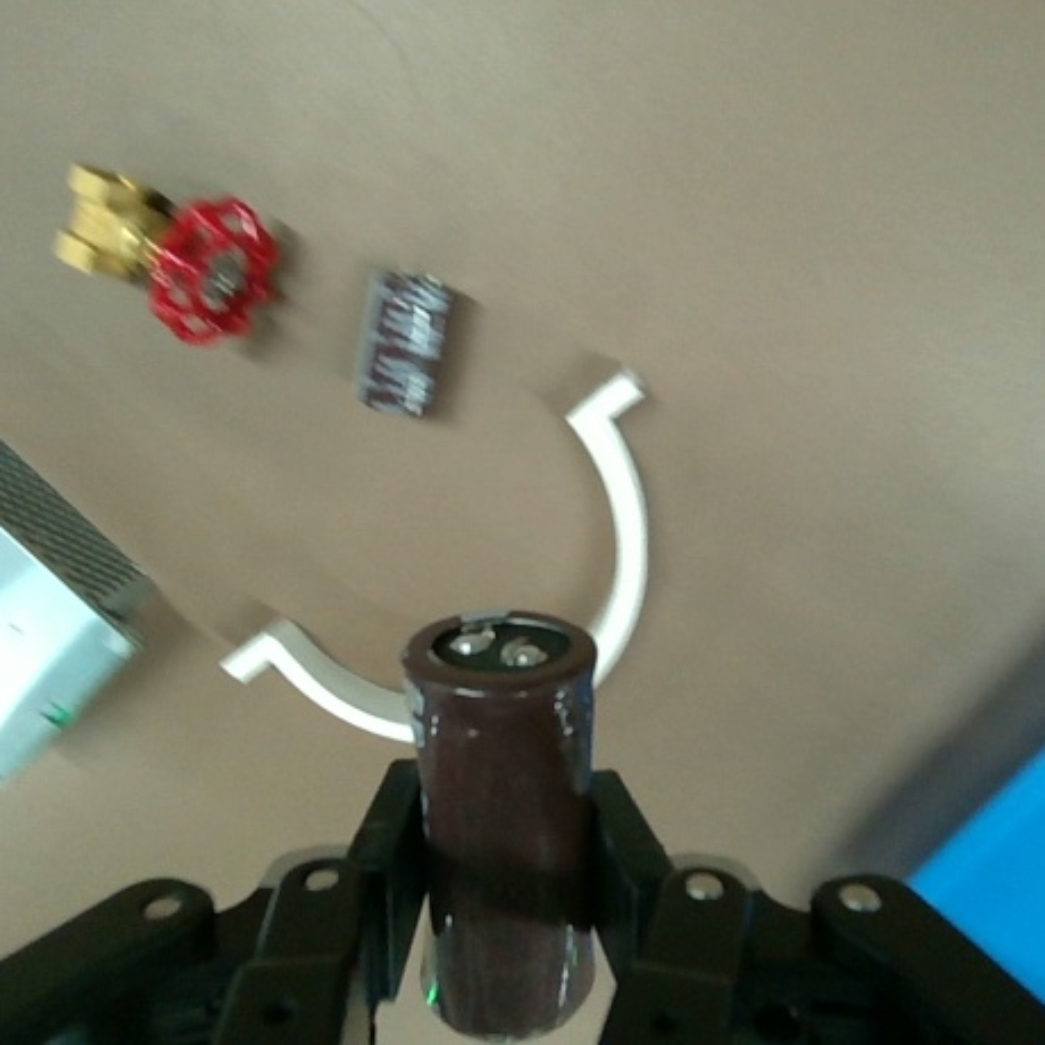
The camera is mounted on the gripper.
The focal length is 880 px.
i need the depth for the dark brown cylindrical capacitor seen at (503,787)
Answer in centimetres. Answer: 12.5
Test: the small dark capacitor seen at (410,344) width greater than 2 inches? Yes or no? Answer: No
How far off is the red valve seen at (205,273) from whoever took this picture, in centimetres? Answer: 29.1
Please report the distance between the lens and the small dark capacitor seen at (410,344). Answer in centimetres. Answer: 30.6
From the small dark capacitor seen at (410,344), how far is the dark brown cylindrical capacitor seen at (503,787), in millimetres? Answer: 210
